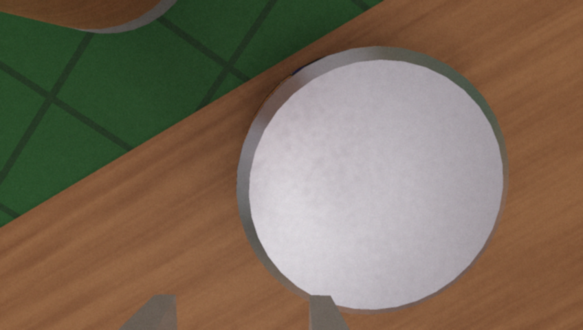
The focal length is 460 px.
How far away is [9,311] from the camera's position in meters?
0.17

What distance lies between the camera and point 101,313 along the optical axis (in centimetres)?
17.7

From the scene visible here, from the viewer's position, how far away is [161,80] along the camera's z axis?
162mm

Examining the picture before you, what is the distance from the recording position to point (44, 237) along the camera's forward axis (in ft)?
0.56

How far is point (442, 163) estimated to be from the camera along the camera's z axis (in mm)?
137

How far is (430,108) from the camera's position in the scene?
13.3 cm

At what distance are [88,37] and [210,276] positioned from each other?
0.10 metres

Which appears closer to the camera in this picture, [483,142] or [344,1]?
[483,142]

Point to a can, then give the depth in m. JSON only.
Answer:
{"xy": [372, 179], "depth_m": 0.136}

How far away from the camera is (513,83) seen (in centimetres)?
16.9

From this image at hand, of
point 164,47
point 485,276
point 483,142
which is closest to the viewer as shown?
point 483,142

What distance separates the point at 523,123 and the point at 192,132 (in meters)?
0.12

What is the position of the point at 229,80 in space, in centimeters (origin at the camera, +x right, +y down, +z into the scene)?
(-2.2, -3.0, 16.4)

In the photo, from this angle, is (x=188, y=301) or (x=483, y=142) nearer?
(x=483, y=142)

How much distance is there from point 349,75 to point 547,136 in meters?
0.09

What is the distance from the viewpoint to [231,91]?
0.536 ft

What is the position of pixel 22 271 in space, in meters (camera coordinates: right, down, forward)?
(-0.101, 0.040, 0.172)
